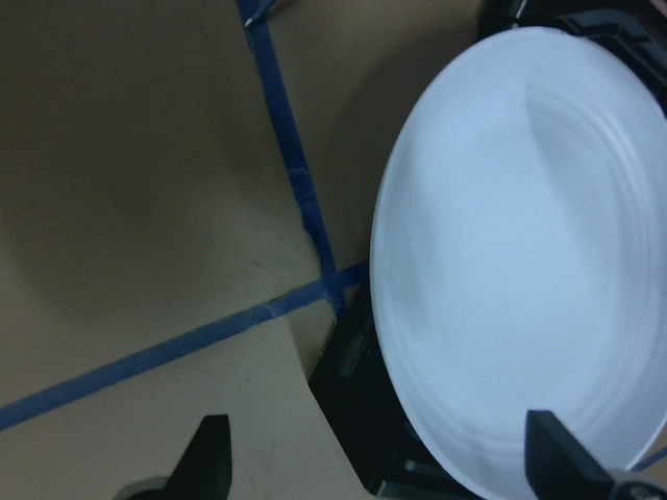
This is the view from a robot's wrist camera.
Input: In the actual world, the spot at (124, 264) is how far from the spot at (511, 128) in centimetres? Round it. Spell it out.
Output: eighteen centimetres
Input: Would you say the spot at (126, 53) or the spot at (511, 128) is farther from the camera?
Output: the spot at (511, 128)
Input: Taking depth into account, what's the distance between the spot at (256, 273) and the spot at (324, 394) in centimetres? Round it. Spell it out.
Output: seven centimetres
